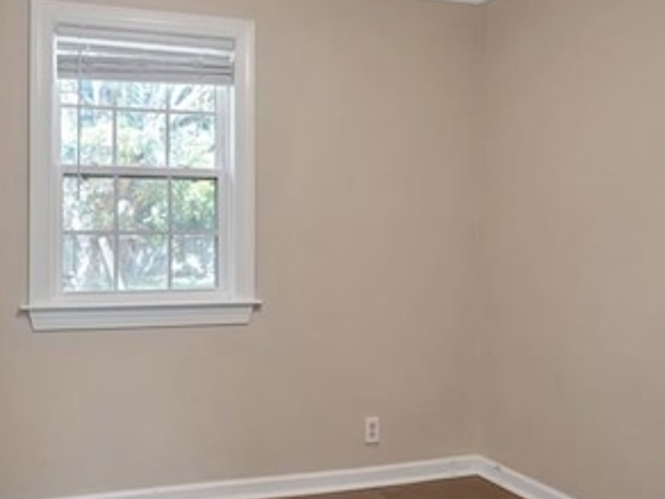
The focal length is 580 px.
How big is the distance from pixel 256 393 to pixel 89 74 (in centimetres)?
159

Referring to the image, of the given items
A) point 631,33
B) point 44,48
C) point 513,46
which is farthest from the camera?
point 513,46

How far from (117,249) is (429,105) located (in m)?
1.69

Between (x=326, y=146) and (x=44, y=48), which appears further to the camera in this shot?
(x=326, y=146)

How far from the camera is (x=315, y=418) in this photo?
2.76m

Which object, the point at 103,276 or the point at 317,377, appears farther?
the point at 317,377

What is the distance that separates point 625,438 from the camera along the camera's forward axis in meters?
2.55

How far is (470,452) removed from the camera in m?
3.16

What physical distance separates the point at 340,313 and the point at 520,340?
849 millimetres

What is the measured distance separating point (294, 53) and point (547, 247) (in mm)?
1429

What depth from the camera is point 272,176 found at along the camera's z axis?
2.68 meters

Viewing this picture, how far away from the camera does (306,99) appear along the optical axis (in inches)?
110

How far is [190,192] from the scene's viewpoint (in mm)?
2550

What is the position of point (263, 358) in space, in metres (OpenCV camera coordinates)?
(-0.34, 0.51, 2.64)

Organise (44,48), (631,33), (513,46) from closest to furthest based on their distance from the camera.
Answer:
(44,48) < (631,33) < (513,46)

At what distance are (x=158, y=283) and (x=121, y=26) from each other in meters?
1.11

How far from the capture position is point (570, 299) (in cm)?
279

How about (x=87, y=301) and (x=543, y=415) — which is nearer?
(x=87, y=301)

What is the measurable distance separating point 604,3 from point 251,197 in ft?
5.16

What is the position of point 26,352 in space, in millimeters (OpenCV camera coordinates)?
(-1258, 419, 2119)

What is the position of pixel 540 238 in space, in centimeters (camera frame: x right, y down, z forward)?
(87, -3, 293)

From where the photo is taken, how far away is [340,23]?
289 centimetres

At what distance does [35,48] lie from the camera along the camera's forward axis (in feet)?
7.11
